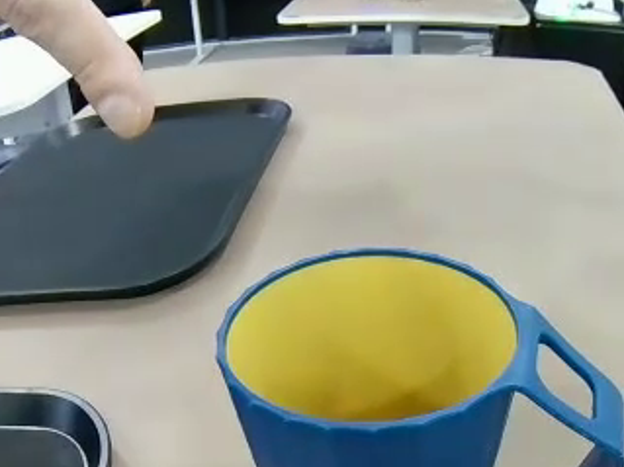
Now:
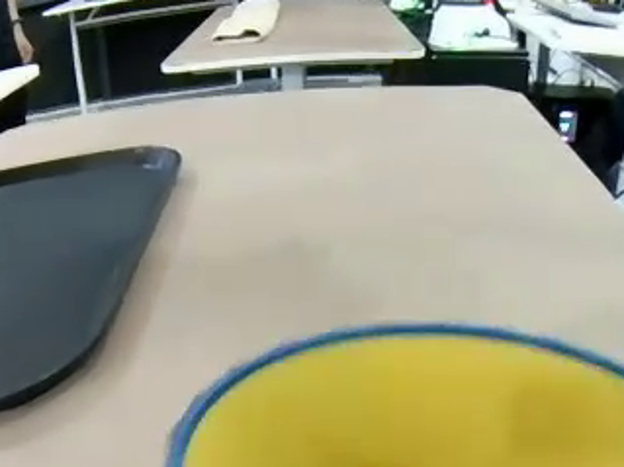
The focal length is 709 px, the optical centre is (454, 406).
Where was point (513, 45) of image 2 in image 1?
[615, 19]
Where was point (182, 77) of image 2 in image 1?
[297, 27]
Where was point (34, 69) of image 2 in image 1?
[156, 14]
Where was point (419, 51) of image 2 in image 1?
[524, 19]
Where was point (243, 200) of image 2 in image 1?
[341, 150]
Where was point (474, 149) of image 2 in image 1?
[543, 119]
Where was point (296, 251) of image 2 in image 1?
[379, 194]
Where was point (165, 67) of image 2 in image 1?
[281, 18]
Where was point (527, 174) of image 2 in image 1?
[584, 145]
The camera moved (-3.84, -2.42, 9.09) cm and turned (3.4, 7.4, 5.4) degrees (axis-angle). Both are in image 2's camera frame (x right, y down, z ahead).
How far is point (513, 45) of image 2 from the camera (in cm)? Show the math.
Match in image 1: (615, 19)
Lens distortion: too large to triangulate
Depth ≈ 158.1 cm
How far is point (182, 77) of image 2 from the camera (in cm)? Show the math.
Match in image 1: (297, 27)
Lens distortion: too large to triangulate
Depth ≈ 387.0 cm
